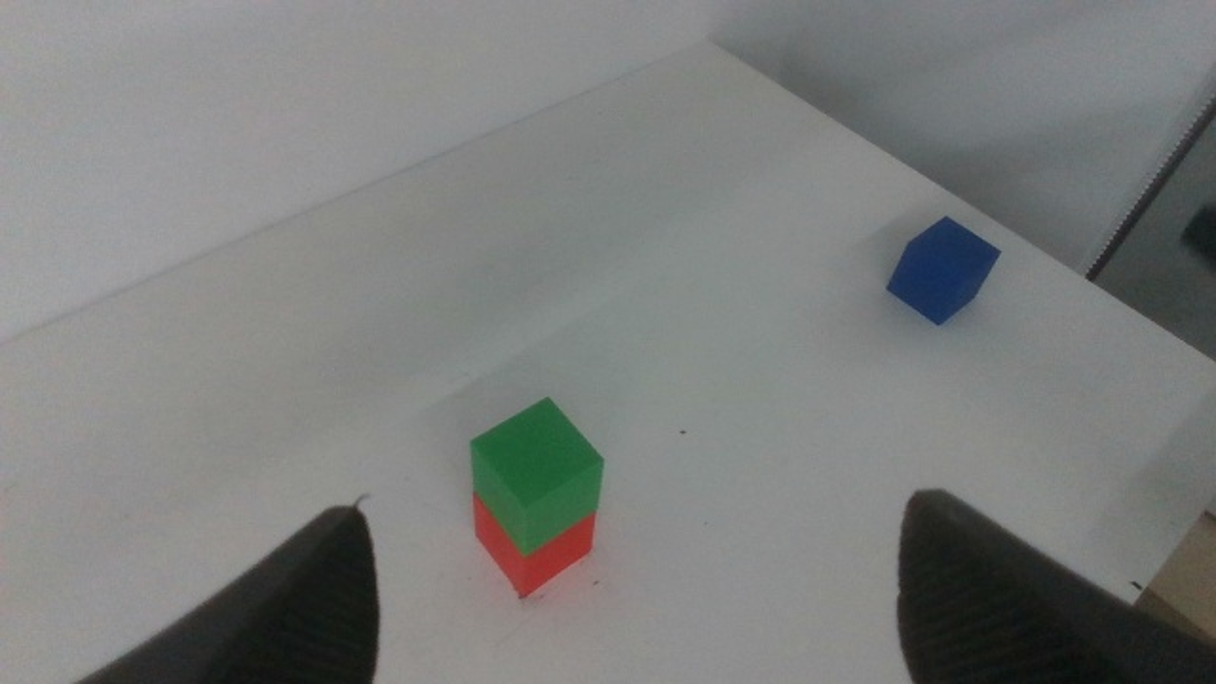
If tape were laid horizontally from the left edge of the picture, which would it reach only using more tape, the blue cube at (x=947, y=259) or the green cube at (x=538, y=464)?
the blue cube
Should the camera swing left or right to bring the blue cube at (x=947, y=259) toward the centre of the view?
right
